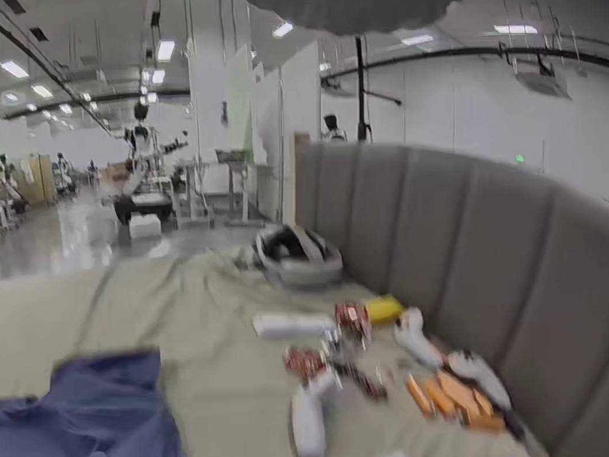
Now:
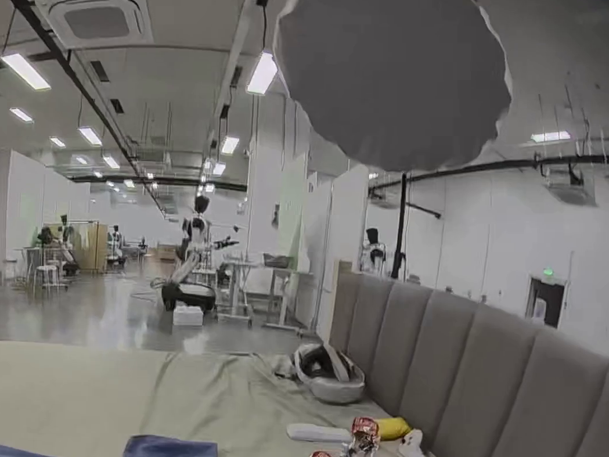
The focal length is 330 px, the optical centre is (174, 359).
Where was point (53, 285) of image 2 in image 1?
[3, 226]
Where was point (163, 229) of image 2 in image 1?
[111, 148]
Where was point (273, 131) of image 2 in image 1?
[211, 30]
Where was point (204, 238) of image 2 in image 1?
[149, 145]
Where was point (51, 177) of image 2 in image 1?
out of view
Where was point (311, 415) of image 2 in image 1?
[282, 304]
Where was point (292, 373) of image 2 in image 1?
[256, 260]
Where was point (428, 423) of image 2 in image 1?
[426, 300]
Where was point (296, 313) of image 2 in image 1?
[259, 207]
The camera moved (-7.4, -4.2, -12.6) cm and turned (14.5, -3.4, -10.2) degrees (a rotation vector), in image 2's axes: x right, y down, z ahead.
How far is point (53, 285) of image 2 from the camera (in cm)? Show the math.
Same point in image 1: (3, 226)
Lens distortion: too large to triangulate
Depth by eye ≈ 551.6 cm
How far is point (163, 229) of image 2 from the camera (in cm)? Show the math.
Same point in image 1: (111, 148)
Lens distortion: too large to triangulate
Depth by eye ≈ 688.4 cm
